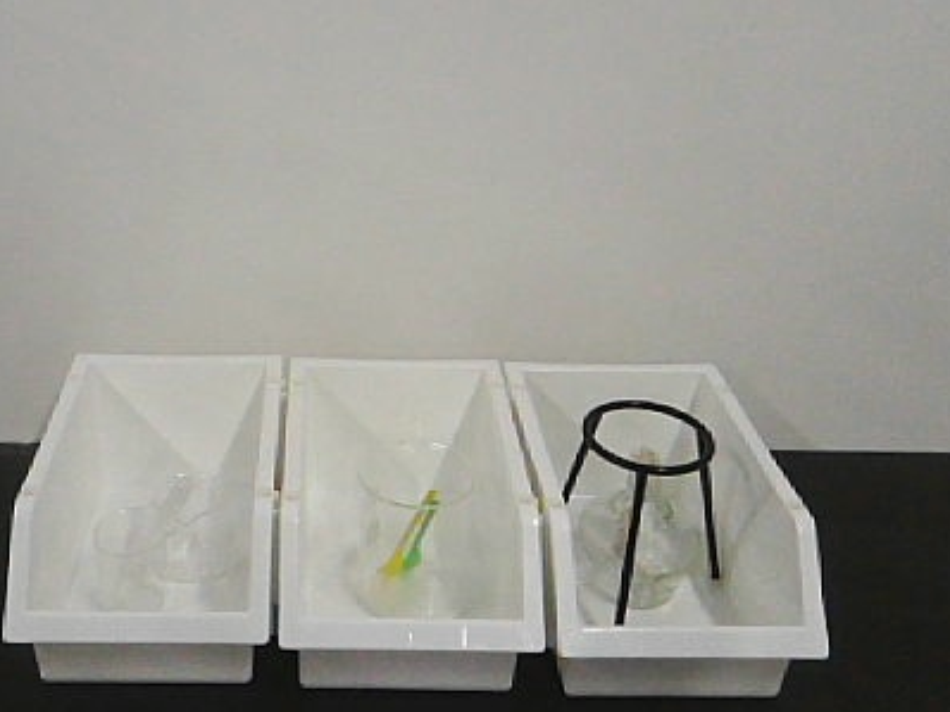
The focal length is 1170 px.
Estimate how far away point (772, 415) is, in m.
0.953
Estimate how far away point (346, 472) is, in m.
0.890
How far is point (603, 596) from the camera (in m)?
0.790
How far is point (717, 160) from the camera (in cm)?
86.2
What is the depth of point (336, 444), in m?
0.879
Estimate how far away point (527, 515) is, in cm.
70.2
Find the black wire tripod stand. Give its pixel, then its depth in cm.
(610, 408), 85.2 cm
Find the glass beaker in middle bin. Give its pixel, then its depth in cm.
(415, 496), 88.0 cm
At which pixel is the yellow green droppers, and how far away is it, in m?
(408, 551), 0.787 m
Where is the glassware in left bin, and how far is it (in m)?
(141, 560), 0.804 m
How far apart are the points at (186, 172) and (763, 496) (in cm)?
45.7
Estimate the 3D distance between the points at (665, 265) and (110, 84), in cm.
43.6
